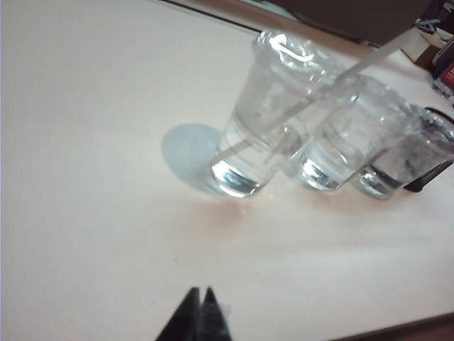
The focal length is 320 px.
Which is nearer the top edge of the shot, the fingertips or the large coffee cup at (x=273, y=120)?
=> The large coffee cup at (x=273, y=120)
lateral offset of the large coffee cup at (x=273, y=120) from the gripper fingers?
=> 40 millimeters right
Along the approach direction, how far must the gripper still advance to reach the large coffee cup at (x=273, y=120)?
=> Approximately 186 millimeters
